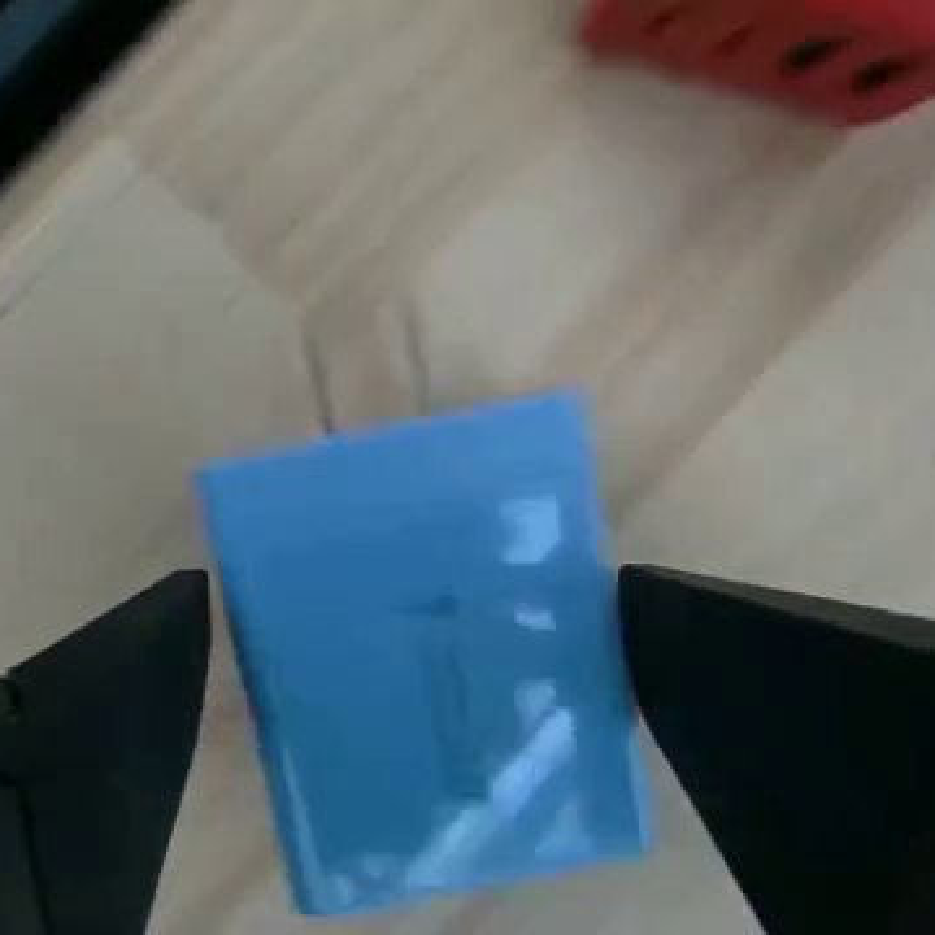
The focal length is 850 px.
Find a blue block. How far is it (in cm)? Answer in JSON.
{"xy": [409, 536], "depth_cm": 9.8}
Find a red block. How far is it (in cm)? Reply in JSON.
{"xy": [847, 61], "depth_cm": 10.6}
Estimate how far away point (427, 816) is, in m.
0.099
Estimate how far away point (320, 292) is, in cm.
12.2
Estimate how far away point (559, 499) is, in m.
0.100
